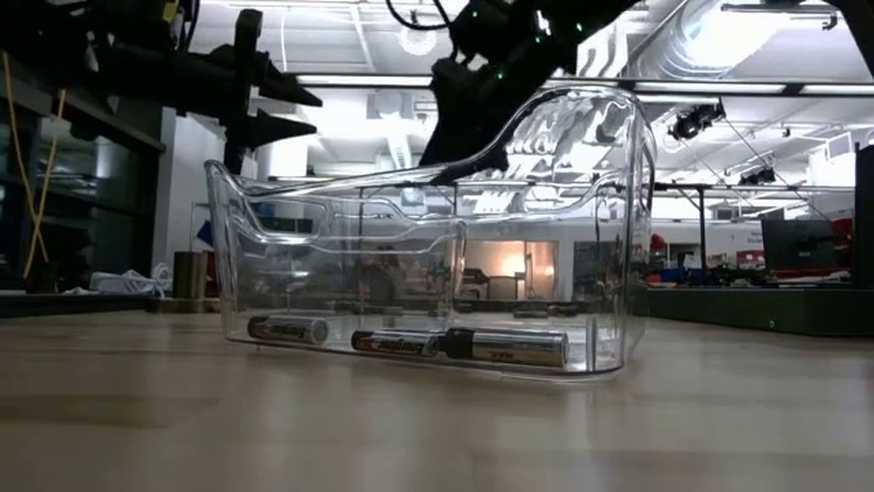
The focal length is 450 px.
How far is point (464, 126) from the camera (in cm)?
48.3
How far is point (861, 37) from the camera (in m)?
0.422
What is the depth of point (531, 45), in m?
0.501
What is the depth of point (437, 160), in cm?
49.9
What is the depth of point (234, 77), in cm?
47.4
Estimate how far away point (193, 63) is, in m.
0.461
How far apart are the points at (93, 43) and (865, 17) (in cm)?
76.1
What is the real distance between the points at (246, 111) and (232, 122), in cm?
2.1
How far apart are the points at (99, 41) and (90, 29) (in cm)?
5.7
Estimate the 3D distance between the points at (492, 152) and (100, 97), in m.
0.426
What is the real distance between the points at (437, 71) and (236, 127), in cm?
23.7
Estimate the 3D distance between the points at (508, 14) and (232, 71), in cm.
32.3
